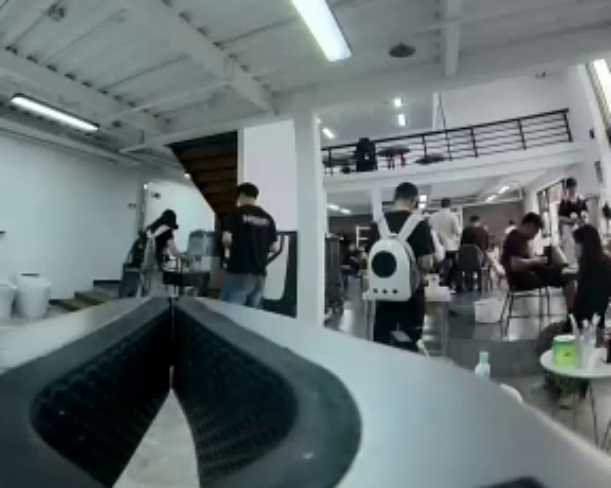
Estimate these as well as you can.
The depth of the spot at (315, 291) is three hundred thirty-five centimetres.
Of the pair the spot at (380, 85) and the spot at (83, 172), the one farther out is the spot at (83, 172).
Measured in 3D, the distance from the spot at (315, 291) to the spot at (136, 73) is two hundred eighty-eight centimetres.
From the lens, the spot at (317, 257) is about three hundred thirty-five centimetres away.
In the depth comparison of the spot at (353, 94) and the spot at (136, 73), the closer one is the spot at (136, 73).
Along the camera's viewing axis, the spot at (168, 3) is one hundred seventy centimetres out.
